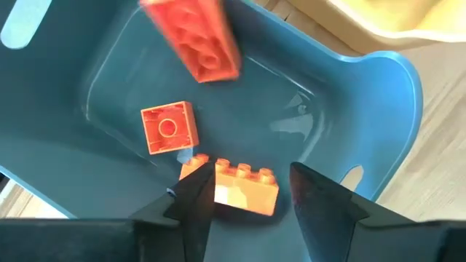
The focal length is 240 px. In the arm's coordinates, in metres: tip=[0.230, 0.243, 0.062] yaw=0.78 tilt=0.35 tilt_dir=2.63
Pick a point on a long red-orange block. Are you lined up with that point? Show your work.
Long red-orange block: at (246, 188)
Going straight down, the gripper lands at: (257, 156)
Offset right in the picture ≈ -0.006 m
Offset up in the picture ≈ -0.018 m
Picture right, in the arm's axes = (cos(yaw), sin(yaw)) = (cos(0.78), sin(0.78)) = (0.711, 0.703)
Picture up, in the arm's axes = (-sin(yaw), cos(yaw)) = (-0.703, 0.711)
Move = offset right × picture right + offset up × picture up = -0.006 × (0.711, 0.703) + (-0.018) × (-0.703, 0.711) = (0.008, -0.017) m
New position = tip + move = (0.230, 0.243) + (0.008, -0.017) = (0.238, 0.226) m
Length of the move = √(0.008² + (-0.017)²) = 0.019 m
Lined up (within 0.02 m)? 0.019 < 0.02, so yes
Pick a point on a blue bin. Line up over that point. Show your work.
Blue bin: at (319, 108)
Going straight down, the gripper lands at: (257, 156)
Offset right in the picture ≈ 0.046 m
Offset up in the picture ≈ 0.036 m
Picture right, in the arm's axes = (cos(yaw), sin(yaw)) = (cos(0.78), sin(0.78)) = (0.711, 0.703)
Picture up, in the arm's axes = (-sin(yaw), cos(yaw)) = (-0.703, 0.711)
Move = offset right × picture right + offset up × picture up = 0.046 × (0.711, 0.703) + 0.036 × (-0.703, 0.711) = (0.007, 0.058) m
New position = tip + move = (0.230, 0.243) + (0.007, 0.058) = (0.237, 0.301) m
Length of the move = √(0.007² + 0.058²) = 0.058 m
Lined up to begin with (within 0.02 m)? 0.058 ≥ 0.02, so no
